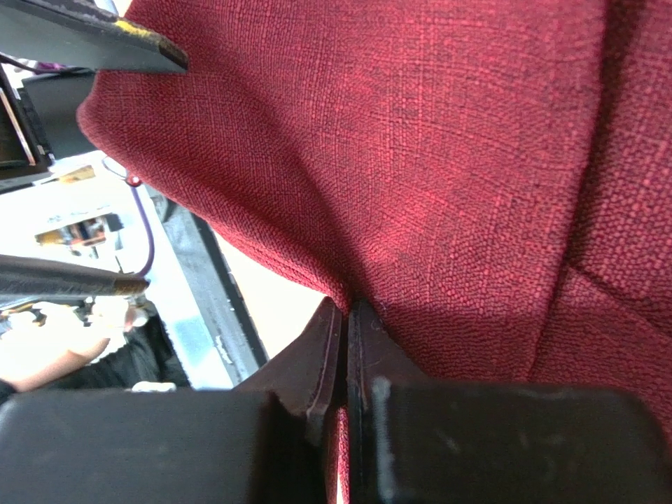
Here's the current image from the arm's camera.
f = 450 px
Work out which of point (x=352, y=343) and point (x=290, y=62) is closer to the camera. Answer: point (x=352, y=343)
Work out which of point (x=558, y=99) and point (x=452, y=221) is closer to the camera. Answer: point (x=558, y=99)
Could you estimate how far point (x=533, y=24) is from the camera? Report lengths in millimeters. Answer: 83
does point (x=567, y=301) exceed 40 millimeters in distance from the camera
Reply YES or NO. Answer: YES
